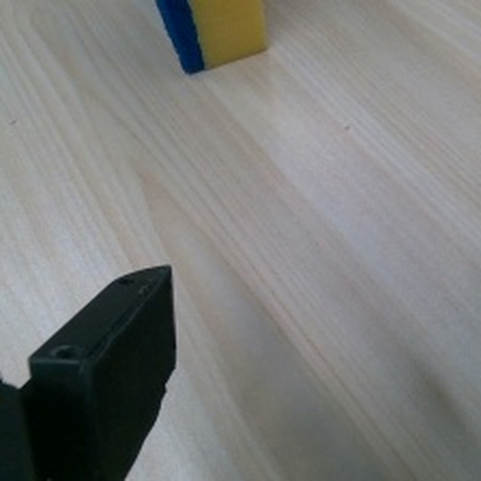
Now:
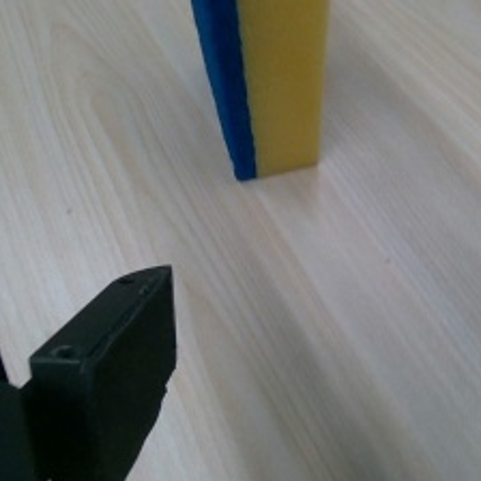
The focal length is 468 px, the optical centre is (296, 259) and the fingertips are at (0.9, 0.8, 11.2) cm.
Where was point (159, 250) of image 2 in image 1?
[110, 146]
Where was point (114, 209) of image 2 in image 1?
[60, 112]
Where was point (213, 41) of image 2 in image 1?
out of view
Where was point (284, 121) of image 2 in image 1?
out of view
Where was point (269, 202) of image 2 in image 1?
[220, 90]
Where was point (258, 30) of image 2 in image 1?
out of view
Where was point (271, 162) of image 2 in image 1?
[219, 53]
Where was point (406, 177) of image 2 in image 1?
[360, 50]
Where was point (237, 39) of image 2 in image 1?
out of view
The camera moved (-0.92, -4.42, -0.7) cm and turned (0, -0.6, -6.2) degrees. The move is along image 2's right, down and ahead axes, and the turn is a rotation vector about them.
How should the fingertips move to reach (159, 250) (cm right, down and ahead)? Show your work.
In image 1: (110, 146)
Lens distortion: small
Without the rotation = (110, 146) rotated by (0, 0.6, 6.2) degrees = (129, 127)
Parallax in y = 127 - 250 = -123 px
Pixels from centre = 127 - 259 = -132 px
Depth = (focal length * move down - pixels from centre * move ahead) / parallax = (468 * (-4.42) - (-132) * (-0.7)) / (-123) = (-2068.56 - 92.4) / (-123) = -2160.96 / (-123) = 17.6 cm
Right of the camera = (x - centre x) * depth / focal length = (159 - 296) * 17.6 / 468 = -5.2 cm
Down from the camera = (y - centre y) * depth / focal length = (250 - 259) * 17.6 / 468 = -0.3 cm
From the fingertips = (right, down, depth) - fingertips = (-5.2, -0.3, 17.6) - (0.9, 0.8, 11.2) = (-6.1, -1.1, 6.4) cm
Would closing now pinch that exact spot? no
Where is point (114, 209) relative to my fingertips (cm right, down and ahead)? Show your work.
In image 1: (60, 112)
Lens distortion: small
Without the rotation = (60, 112) rotated by (0, 0.6, 6.2) degrees = (83, 88)
Parallax in y = 88 - 209 = -121 px
Pixels from centre = 88 - 259 = -171 px
Depth = (focal length * move down - pixels from centre * move ahead) / parallax = (468 * (-4.42) - (-171) * (-0.7)) / (-121) = (-2068.56 - 119.7) / (-121) = -2188.26 / (-121) = 18.1 cm
Right of the camera = (x - centre x) * depth / focal length = (114 - 296) * 18.1 / 468 = -7.0 cm
Down from the camera = (y - centre y) * depth / focal length = (209 - 259) * 18.1 / 468 = -1.9 cm
From the fingertips = (right, down, depth) - fingertips = (-7.0, -1.9, 18.1) - (0.9, 0.8, 11.2) = (-7.9, -2.7, 6.9) cm
Would closing now pinch that exact spot? no
